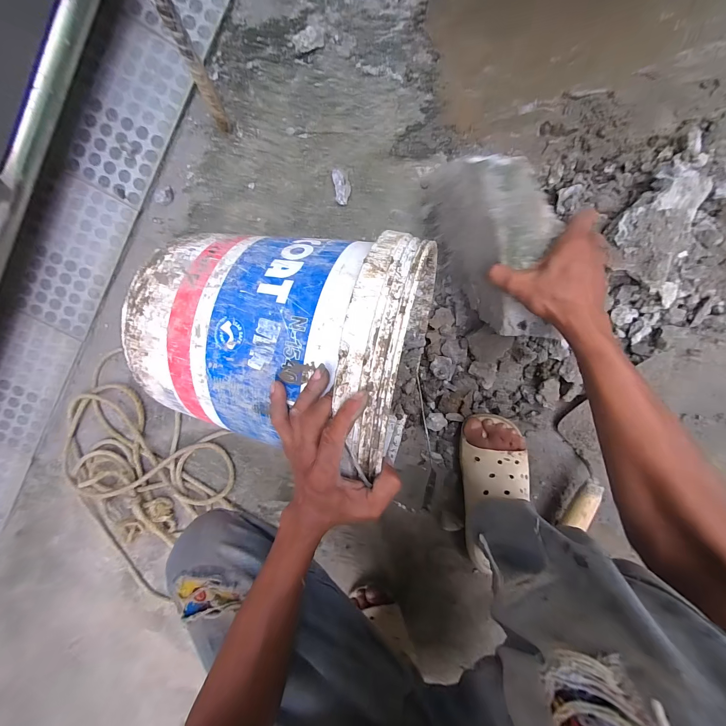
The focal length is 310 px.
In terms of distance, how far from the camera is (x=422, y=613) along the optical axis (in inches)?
21.41

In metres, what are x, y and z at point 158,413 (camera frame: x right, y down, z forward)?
(-0.428, 0.105, 0.647)

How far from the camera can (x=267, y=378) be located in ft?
0.983

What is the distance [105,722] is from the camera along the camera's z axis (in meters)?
0.717

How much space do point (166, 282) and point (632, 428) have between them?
1.577 ft

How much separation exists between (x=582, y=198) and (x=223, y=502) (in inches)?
32.57

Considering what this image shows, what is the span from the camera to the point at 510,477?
1.578 ft

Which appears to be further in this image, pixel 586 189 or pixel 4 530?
pixel 4 530

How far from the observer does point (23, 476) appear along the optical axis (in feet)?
2.333

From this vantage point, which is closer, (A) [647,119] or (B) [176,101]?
(A) [647,119]

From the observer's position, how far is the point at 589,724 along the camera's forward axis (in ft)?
0.422

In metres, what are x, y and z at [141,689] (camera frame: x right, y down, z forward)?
(-0.487, 0.719, 0.679)

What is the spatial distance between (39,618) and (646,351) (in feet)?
4.748

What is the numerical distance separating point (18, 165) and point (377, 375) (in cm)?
68.1

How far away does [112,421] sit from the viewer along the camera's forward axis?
0.674 meters

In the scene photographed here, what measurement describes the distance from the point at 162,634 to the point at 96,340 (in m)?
0.664

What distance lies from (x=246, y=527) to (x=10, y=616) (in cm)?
92.7

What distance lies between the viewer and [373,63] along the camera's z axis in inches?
21.10

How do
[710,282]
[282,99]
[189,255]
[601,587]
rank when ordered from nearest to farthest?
[601,587]
[189,255]
[710,282]
[282,99]

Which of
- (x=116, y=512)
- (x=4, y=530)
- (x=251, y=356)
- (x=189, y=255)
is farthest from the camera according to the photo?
(x=4, y=530)

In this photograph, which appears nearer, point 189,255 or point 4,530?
point 189,255

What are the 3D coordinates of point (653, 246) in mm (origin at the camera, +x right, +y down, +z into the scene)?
(389, -156, 414)

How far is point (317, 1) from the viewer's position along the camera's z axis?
21.36 inches
